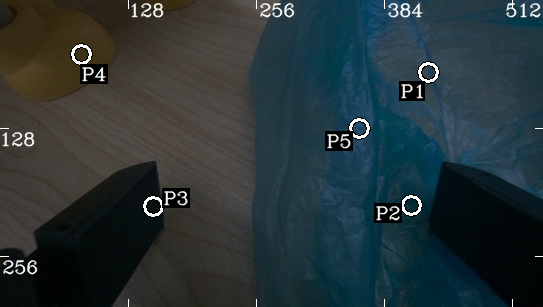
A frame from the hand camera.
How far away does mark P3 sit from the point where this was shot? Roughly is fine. around 3 in
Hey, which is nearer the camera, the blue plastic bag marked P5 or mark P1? the blue plastic bag marked P5
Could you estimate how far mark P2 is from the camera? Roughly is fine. around 3 in
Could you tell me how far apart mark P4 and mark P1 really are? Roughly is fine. around 6 in
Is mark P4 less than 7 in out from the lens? yep
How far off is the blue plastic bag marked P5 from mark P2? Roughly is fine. around 1 in
